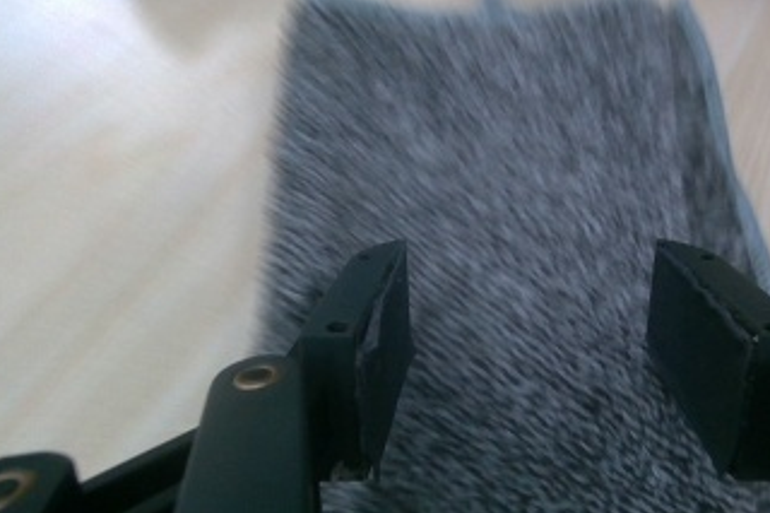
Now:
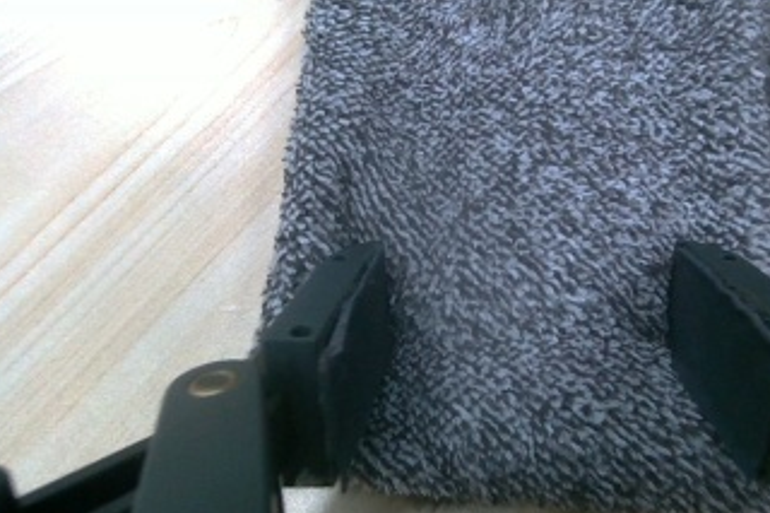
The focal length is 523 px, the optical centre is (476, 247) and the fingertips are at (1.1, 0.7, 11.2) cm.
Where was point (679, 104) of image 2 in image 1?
[610, 201]
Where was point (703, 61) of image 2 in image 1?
[628, 164]
